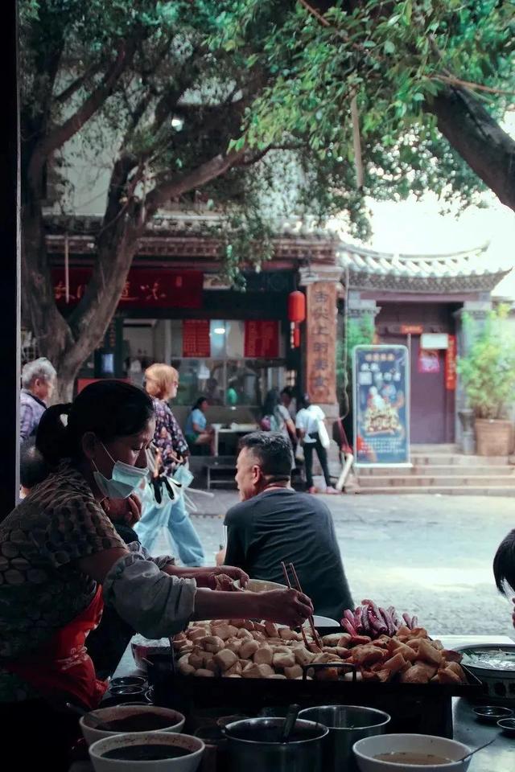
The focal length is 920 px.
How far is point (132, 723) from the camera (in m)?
2.09
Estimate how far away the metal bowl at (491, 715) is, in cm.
252.0
